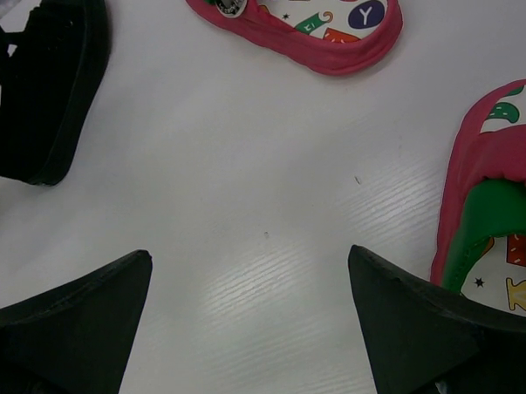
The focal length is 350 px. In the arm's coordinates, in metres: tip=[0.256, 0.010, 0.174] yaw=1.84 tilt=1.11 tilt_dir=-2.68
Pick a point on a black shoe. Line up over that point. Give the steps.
Black shoe: pixel (46, 96)
Going straight down, the gripper lands at: (319, 268)
Offset right in the picture ≈ -0.269 m
Offset up in the picture ≈ 0.183 m
Picture right, in the arm's axes = (cos(yaw), sin(yaw)) = (cos(1.84), sin(1.84)) = (-0.266, 0.964)
Picture up, in the arm's axes = (-sin(yaw), cos(yaw)) = (-0.964, -0.266)
Move = offset right × picture right + offset up × picture up = -0.269 × (-0.266, 0.964) + 0.183 × (-0.964, -0.266) = (-0.105, -0.308) m
New position = tip + move = (0.256, 0.010) + (-0.105, -0.308) = (0.151, -0.298) m
Distance to move = √((-0.105)² + (-0.308)²) = 0.325 m
Lined up before the move (within 0.02 m)? 0.325 ≥ 0.02, so no
